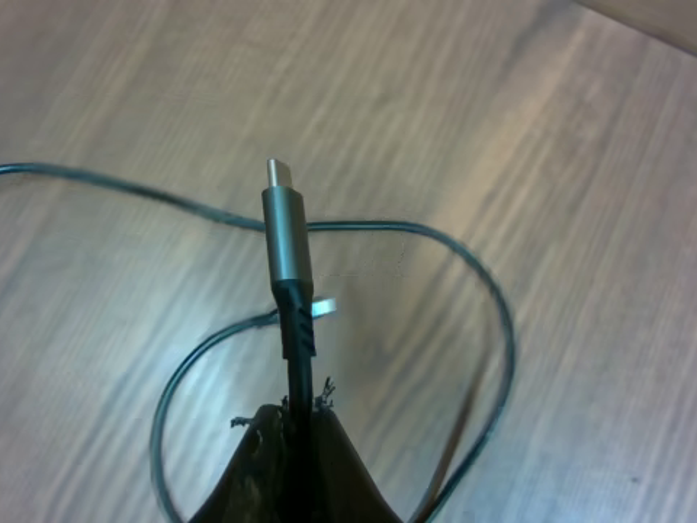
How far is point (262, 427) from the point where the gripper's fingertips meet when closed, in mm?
18

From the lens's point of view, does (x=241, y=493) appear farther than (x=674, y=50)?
No

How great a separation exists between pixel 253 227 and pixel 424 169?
108 mm

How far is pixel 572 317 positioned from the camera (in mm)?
281

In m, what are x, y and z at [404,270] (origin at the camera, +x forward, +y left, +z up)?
(0.275, -0.032, -0.005)

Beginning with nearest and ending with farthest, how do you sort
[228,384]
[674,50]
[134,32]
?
1. [228,384]
2. [134,32]
3. [674,50]

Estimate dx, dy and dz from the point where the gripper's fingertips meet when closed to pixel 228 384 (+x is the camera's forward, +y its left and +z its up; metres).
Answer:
(0.159, 0.057, -0.033)

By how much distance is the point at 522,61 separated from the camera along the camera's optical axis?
305 mm

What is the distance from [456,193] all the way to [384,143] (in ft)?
0.173

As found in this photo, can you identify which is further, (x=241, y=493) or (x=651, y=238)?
(x=651, y=238)

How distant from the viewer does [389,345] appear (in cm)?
26.7

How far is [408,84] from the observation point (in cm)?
29.4

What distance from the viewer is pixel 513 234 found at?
0.285 m

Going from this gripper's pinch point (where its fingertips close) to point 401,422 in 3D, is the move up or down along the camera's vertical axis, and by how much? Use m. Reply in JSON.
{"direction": "down", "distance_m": 0.053}

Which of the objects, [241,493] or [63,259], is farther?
[63,259]

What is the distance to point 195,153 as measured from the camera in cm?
27.3

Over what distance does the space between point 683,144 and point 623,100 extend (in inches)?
1.75

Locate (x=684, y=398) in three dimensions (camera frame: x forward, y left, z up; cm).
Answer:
(28.1, -18.9, -7.7)

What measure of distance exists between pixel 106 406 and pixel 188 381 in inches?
1.80

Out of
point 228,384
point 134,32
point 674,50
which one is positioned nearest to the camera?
point 228,384

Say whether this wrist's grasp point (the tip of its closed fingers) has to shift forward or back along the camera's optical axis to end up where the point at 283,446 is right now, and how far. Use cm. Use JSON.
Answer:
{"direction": "back", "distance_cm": 2.1}

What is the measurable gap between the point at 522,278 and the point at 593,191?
0.071 metres

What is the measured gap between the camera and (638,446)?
273 millimetres

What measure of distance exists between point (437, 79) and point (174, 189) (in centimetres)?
17.4

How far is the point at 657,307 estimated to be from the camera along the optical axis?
0.288 metres

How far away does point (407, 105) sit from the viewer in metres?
0.292

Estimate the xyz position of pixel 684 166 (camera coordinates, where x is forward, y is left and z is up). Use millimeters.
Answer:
(304, -205, 58)
